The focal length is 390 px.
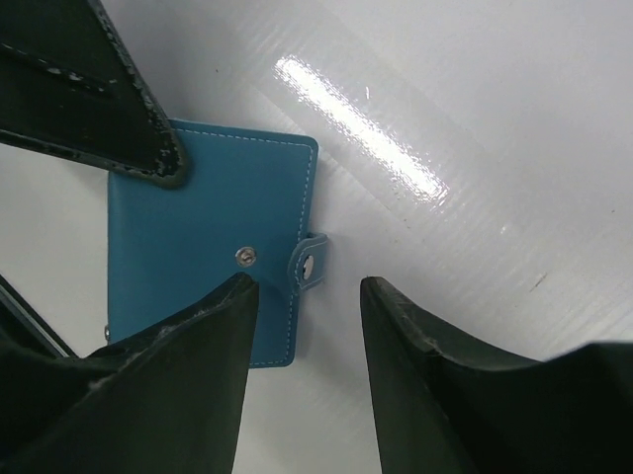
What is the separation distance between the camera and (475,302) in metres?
0.173

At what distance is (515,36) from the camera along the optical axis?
16.5cm

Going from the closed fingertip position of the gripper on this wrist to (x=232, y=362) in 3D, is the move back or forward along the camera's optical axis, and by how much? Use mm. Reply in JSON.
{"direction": "back", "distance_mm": 39}

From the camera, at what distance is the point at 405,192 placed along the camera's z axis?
176mm

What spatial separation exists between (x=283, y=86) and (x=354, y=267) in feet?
0.299

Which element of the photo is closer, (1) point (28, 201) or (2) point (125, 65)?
(2) point (125, 65)

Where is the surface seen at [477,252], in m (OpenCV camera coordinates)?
(0.072, 0.008, 0.172)

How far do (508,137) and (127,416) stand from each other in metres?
0.173

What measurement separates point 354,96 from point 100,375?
161 mm

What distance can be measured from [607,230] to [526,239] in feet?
0.107

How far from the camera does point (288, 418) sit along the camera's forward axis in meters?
0.189

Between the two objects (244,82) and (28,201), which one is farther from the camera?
(28,201)

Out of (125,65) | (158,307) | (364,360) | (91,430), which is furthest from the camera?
(364,360)

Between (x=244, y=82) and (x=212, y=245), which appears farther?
(x=244, y=82)

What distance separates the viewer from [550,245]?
0.548 ft

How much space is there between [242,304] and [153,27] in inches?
5.98

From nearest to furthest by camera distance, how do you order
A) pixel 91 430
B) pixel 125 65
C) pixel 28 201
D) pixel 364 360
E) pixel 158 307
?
pixel 91 430
pixel 125 65
pixel 158 307
pixel 364 360
pixel 28 201

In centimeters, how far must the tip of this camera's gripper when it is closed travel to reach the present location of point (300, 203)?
3.3

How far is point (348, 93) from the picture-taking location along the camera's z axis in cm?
17.7

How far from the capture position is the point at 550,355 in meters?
0.169

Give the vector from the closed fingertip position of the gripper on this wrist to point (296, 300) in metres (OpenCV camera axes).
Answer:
(-0.005, 0.011, 0.021)

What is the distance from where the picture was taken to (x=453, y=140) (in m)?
0.171

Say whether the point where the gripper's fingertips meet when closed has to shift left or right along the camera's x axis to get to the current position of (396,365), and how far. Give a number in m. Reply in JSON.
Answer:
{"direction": "right", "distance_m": 0.022}

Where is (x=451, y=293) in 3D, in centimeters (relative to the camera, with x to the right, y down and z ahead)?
(6.2, 2.7, 17.5)

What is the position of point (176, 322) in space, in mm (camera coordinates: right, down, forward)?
(-33, 21, 93)

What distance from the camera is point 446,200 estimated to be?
0.173m

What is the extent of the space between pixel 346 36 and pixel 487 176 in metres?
0.090
